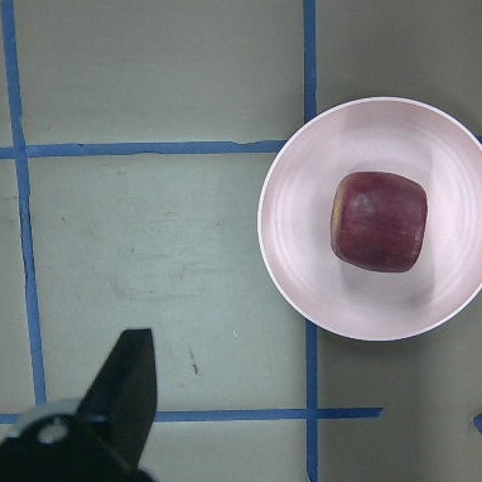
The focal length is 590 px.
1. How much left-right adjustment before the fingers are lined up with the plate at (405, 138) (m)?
Right 0.076 m
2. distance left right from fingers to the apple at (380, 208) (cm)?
Right 4.8 cm
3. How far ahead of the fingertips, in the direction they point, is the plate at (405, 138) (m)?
0.333 m
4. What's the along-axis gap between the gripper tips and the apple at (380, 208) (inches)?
10.2 in
